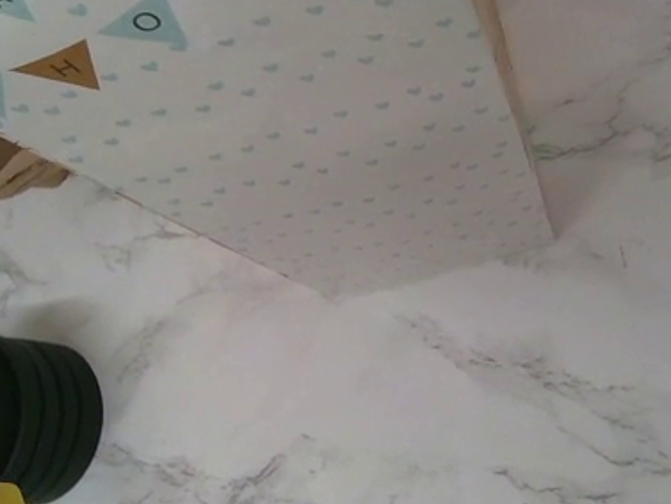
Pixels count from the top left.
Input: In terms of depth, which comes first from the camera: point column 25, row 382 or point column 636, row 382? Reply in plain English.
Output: It's point column 636, row 382.
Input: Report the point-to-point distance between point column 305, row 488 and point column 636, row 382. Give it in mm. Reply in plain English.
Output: That's roughly 159mm.
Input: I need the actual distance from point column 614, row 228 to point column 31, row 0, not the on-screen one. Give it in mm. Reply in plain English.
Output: Best guess: 255mm.
